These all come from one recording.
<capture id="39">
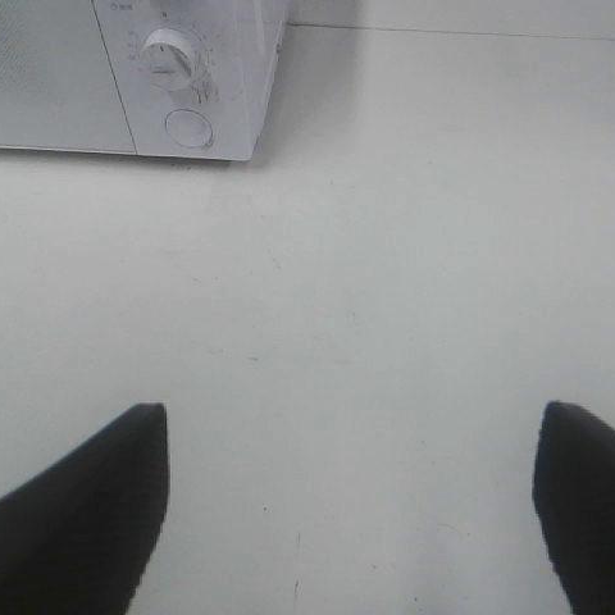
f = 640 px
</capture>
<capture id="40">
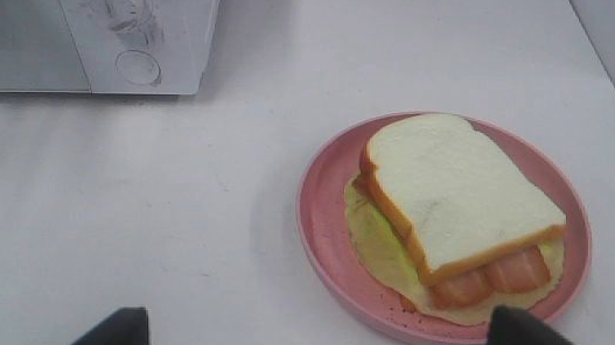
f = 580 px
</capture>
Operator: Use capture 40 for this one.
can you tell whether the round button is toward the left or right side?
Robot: left
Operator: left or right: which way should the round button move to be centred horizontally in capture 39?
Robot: right
